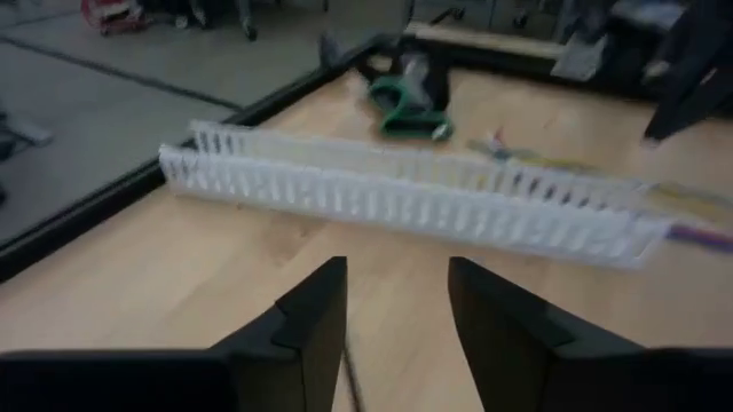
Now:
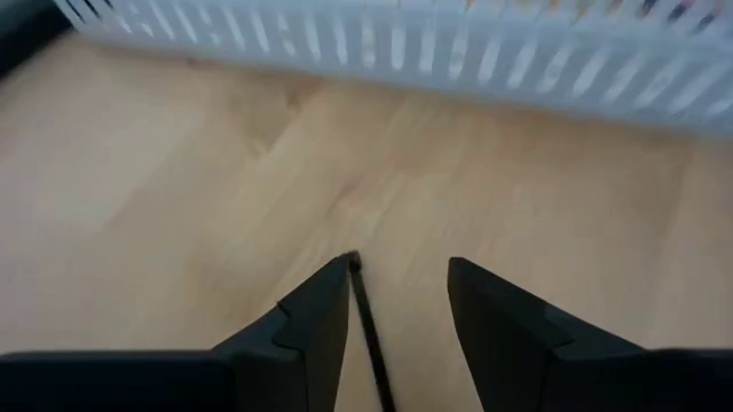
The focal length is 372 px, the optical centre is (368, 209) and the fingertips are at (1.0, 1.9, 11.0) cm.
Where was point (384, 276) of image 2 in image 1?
[361, 337]
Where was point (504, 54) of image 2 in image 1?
[434, 209]
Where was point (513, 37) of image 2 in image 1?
[438, 201]
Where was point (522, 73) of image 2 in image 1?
[445, 220]
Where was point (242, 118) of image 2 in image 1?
[271, 243]
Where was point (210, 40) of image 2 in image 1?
[256, 195]
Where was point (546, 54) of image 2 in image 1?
[456, 210]
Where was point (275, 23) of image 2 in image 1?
[299, 186]
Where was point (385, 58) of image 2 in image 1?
[364, 210]
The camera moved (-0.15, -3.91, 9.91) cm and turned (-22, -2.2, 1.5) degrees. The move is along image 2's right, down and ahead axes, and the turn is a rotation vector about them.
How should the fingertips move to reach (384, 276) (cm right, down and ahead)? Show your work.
In image 1: (361, 337)
Lens distortion: small
Without the rotation = (361, 337) rotated by (22, 2.2, -1.5) degrees = (377, 189)
Parallax in y = 189 - 276 = -87 px
Pixels from centre = 189 - 209 = -20 px
Depth = (focal length * move down - pixels from centre * move ahead) / parallax = (372 * (-3.91) - (-20) * 9.91) / (-87) = (-1454.52 - (-198.2)) / (-87) = -1256.32 / (-87) = 14.4 cm
Right of the camera = (x - centre x) * depth / focal length = (384 - 368) * 14.4 / 372 = 0.6 cm
Down from the camera = (y - centre y) * depth / focal length = (276 - 209) * 14.4 / 372 = 2.6 cm
Offset = (right, down, depth) - fingertips = (0.6, 2.6, 14.4) - (1.0, 1.9, 11.0) = (-0.4, 0.7, 3.4) cm
Would closing now pinch that exact spot? no
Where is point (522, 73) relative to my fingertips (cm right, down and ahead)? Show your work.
In image 1: (445, 220)
Lens distortion: small
Without the rotation = (445, 220) rotated by (22, 2.2, -1.5) degrees = (464, 68)
Parallax in x = 464 - 522 = -58 px
Pixels from centre = 464 - 368 = 96 px
Depth = (focal length * move right - pixels from centre * move ahead) / parallax = (372 * (-0.15) - 96 * 9.91) / (-58) = (-55.8 - 951.36) / (-58) = -1007.16 / (-58) = 17.4 cm
Right of the camera = (x - centre x) * depth / focal length = (522 - 368) * 17.4 / 372 = 7.2 cm
Down from the camera = (y - centre y) * depth / focal length = (73 - 209) * 17.4 / 372 = -6.4 cm
Offset = (right, down, depth) - fingertips = (7.2, -6.4, 17.4) - (1.0, 1.9, 11.0) = (6.2, -8.3, 6.4) cm
Would closing now pinch that exact spot? no
